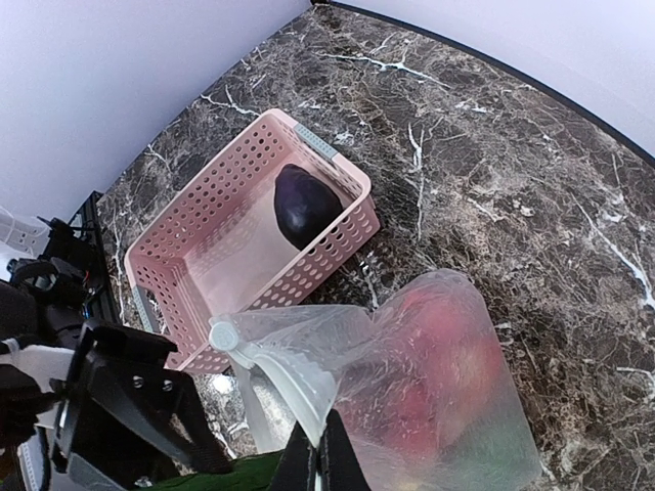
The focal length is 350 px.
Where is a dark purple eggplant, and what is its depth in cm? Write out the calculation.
Location: (305, 204)
Opposite edges: (278, 224), (321, 181)
Size in pixels = sqrt((321 - 278)^2 + (224 - 181)^2) = 61 px
True size ≈ 6.6 cm
Distance from the camera = focal length * true size / size in pixels = 350 * 6.6 / 61 = 37.9 cm
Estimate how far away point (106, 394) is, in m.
0.136
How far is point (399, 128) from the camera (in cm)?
44.3
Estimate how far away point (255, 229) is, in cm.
46.6
